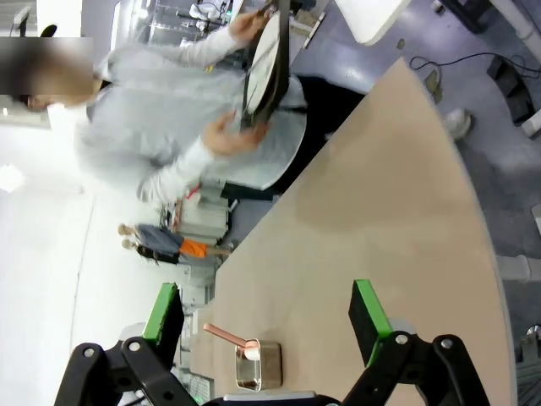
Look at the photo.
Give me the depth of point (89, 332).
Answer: Approx. 172.6 inches.
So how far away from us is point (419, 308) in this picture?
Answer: Approx. 13.3 inches.
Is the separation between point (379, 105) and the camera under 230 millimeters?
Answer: Nope.
